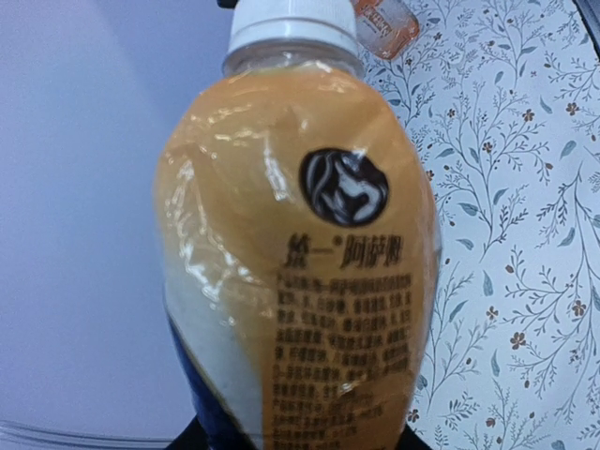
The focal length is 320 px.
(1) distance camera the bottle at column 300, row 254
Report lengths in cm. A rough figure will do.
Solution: Roughly 4cm from the viewpoint.
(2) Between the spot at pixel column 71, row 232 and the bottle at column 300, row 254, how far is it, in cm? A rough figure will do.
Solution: Looks like 64cm.
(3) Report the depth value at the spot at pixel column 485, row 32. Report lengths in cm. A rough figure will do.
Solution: Roughly 40cm.
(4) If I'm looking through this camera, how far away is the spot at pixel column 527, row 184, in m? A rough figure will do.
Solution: Its depth is about 0.31m.
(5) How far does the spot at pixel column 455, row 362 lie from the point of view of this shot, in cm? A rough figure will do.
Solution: Roughly 32cm.
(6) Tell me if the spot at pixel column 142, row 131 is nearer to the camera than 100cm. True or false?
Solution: True
